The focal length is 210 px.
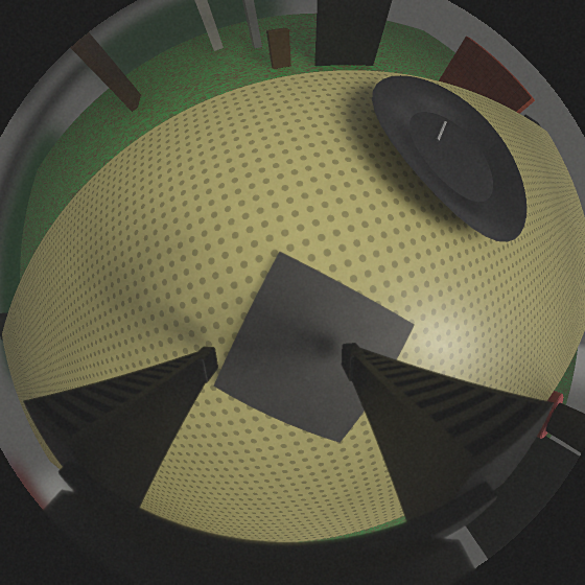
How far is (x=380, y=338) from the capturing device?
12.0 centimetres

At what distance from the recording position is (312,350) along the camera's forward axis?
0.399 ft

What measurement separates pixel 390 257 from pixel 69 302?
1.046ft

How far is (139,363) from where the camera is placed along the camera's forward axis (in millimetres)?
129

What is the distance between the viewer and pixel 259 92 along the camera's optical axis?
0.416 feet

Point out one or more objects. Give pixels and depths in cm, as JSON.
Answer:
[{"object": "tile", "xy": [305, 348], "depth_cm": 12.2}, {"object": "plate", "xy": [453, 154], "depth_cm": 11.6}]

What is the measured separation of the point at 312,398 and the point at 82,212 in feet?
0.99

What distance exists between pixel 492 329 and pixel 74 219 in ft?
1.49

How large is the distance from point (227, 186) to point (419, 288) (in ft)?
0.49

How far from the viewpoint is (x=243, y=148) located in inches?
4.99

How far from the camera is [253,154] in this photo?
0.415 ft

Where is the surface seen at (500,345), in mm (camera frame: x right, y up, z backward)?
(196, -50, -118)

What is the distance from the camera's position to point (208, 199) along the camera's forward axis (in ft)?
0.42

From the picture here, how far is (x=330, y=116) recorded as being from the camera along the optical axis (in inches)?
4.89

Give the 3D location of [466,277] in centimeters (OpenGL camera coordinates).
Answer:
(13.5, 1.2, -12.0)
